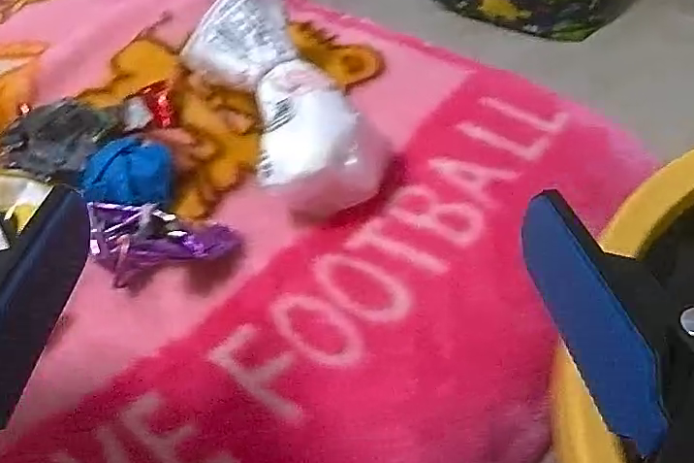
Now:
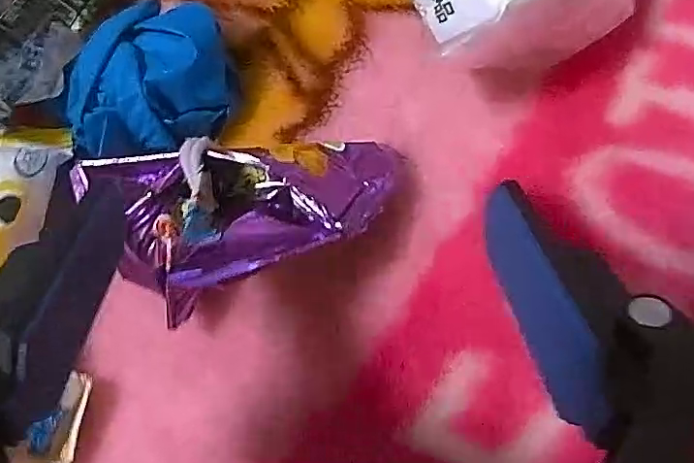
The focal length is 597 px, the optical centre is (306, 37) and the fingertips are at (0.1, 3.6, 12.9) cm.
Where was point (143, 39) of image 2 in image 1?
[131, 156]
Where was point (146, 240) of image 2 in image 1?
[112, 244]
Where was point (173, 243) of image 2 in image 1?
[127, 245]
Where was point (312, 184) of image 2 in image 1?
[196, 234]
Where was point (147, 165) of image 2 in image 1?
[120, 210]
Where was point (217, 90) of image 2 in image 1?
[163, 189]
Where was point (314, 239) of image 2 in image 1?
[192, 257]
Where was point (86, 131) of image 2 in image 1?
[94, 190]
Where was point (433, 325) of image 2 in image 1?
[234, 311]
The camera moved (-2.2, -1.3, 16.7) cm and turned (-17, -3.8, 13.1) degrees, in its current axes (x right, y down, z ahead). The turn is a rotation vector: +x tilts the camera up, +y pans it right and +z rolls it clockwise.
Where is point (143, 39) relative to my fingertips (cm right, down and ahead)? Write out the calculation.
In image 1: (131, 156)
Lens distortion: too large to triangulate
Estimated depth: about 17.0 cm
Right of the camera: about -4.8 cm
Down from the camera: about 0.1 cm
Offset = (right, down, depth) - fingertips = (-4.8, 0.1, 17.0) - (0.1, 3.6, 12.9) = (-4.9, -3.5, 4.1) cm
Between the fingers? no
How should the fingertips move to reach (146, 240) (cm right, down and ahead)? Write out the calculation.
In image 1: (112, 244)
Lens distortion: too large to triangulate
Estimated depth: about 12.8 cm
Right of the camera: about -3.7 cm
Down from the camera: about 4.7 cm
Offset = (right, down, depth) - fingertips = (-3.7, 4.7, 12.8) - (0.1, 3.6, 12.9) = (-3.8, 1.1, -0.1) cm
Between the fingers? maybe
